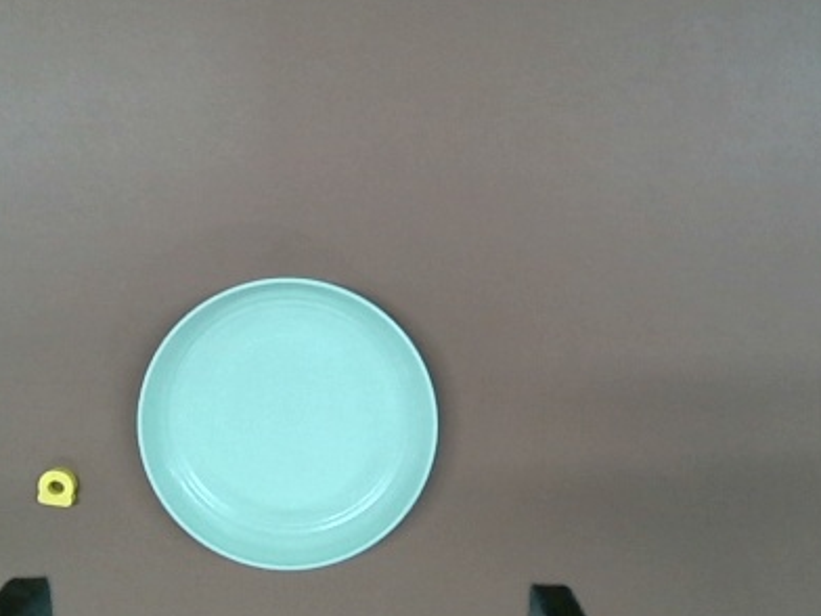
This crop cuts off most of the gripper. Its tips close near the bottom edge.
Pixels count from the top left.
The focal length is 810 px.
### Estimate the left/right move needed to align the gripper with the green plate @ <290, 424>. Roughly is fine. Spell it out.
Three centimetres to the left.

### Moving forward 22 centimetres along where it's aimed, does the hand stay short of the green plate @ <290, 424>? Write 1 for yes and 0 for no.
1

